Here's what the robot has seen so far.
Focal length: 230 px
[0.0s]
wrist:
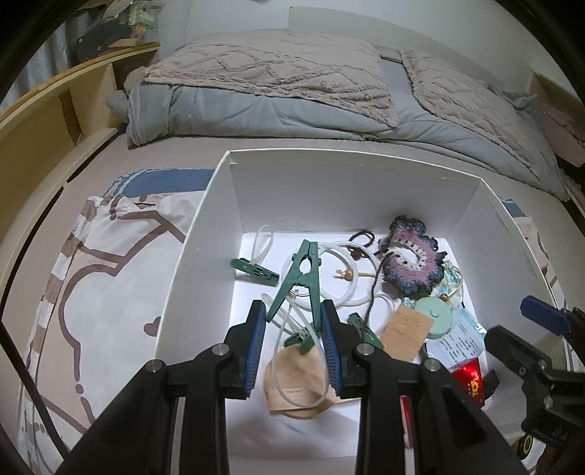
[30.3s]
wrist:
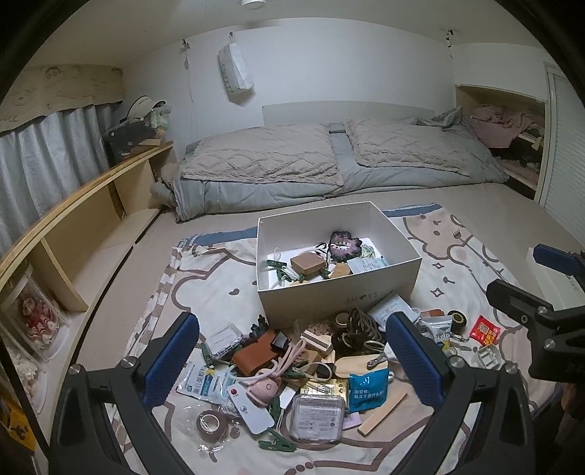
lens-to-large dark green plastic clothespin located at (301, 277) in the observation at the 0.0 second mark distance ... 5.1 inches
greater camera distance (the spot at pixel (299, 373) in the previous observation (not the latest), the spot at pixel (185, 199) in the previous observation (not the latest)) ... the spot at pixel (185, 199) in the previous observation (not the latest)
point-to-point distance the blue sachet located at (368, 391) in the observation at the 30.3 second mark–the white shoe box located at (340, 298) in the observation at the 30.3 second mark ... 6.8 inches
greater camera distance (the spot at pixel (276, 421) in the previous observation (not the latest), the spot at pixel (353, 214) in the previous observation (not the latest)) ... the spot at pixel (353, 214) in the previous observation (not the latest)
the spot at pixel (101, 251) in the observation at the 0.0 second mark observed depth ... 9.2 inches
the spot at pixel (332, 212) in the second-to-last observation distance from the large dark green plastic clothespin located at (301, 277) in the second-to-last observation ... 5.8 inches
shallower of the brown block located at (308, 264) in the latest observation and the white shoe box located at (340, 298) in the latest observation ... the white shoe box
